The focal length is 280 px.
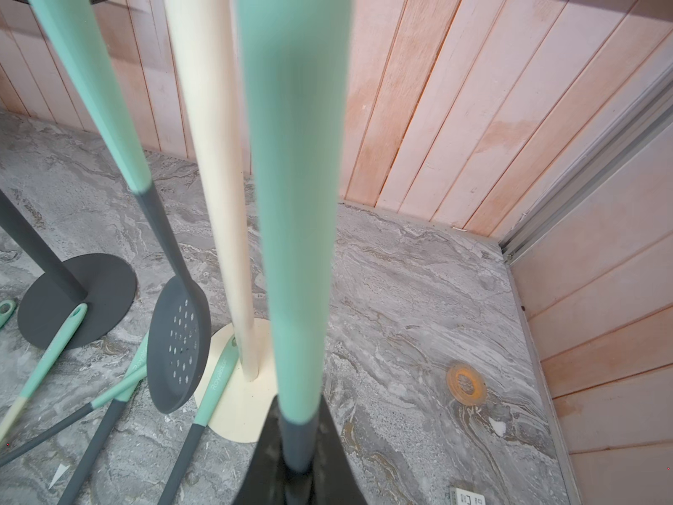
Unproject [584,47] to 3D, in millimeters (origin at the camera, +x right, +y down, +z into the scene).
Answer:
(314, -246, 405)

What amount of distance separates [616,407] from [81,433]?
64.6 cm

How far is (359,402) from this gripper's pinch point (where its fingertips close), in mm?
309

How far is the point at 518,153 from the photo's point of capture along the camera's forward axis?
1.660 feet

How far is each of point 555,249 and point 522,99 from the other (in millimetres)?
244

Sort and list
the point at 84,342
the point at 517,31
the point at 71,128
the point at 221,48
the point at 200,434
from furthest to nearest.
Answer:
the point at 71,128
the point at 517,31
the point at 84,342
the point at 200,434
the point at 221,48

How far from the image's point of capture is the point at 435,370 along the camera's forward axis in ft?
1.391

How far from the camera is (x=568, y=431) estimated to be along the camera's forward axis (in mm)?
454

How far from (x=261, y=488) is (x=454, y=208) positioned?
0.602 meters

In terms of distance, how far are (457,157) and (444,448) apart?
16.44 inches

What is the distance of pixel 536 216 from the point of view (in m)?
0.556

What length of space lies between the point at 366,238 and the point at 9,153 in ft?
2.391

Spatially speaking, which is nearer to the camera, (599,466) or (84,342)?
(84,342)

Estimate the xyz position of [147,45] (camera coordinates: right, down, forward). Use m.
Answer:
(-0.334, -0.341, 0.452)

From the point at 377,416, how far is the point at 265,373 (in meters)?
0.151

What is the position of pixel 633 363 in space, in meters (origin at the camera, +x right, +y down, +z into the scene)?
(0.365, 0.128, 0.406)

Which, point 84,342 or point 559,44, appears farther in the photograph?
point 559,44

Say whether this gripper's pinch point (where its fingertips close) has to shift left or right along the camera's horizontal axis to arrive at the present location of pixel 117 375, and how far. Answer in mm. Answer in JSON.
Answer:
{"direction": "left", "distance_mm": 261}

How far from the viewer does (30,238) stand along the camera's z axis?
257 millimetres

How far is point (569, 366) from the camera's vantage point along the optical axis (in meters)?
0.477

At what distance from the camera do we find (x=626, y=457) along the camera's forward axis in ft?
1.274

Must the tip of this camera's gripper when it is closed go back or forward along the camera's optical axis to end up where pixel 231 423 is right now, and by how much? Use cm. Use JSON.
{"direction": "forward", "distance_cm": 22.6}

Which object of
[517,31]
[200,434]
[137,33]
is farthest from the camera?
[137,33]

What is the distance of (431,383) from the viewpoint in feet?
1.350

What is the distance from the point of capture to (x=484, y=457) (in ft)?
1.225

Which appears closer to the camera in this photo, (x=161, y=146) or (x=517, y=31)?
(x=517, y=31)

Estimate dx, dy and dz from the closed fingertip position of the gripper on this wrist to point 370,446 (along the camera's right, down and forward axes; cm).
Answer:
(5.0, 16.6, 25.2)
